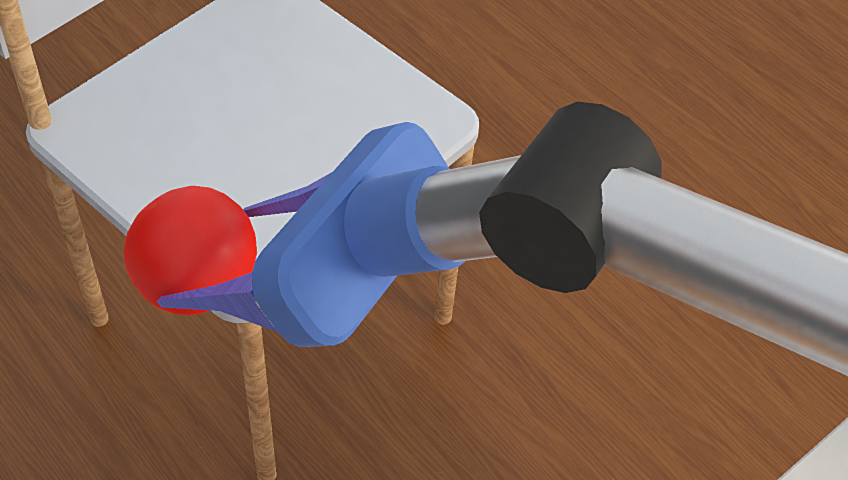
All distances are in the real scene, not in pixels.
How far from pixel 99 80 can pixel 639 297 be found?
3.014ft

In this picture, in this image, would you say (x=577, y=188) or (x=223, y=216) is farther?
(x=223, y=216)

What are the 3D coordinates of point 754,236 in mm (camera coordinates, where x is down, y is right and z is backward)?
(-1, 120, -444)

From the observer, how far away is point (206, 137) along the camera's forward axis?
5.027 feet

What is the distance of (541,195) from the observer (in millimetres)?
461

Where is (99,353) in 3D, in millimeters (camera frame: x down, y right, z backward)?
(174, -497, -1867)

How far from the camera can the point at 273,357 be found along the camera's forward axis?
73.97 inches

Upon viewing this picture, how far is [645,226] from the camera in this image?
0.46 meters

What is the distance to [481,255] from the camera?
52.2 cm

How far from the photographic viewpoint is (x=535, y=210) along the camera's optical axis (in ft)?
1.53

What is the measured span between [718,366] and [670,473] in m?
0.21

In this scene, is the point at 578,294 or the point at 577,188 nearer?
the point at 577,188

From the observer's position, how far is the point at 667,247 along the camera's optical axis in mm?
454

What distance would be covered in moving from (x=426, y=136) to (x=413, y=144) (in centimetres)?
1.1

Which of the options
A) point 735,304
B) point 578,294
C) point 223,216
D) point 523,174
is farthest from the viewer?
point 578,294

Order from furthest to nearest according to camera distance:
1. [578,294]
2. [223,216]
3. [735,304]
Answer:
[578,294] > [223,216] > [735,304]

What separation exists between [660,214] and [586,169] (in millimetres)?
34

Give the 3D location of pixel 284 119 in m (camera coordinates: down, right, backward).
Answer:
(-0.154, -0.178, -1.557)

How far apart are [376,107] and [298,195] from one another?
931mm

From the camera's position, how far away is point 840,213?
210.8 centimetres

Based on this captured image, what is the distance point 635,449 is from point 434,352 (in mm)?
339

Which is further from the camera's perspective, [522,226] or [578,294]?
[578,294]

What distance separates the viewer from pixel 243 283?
0.58 metres
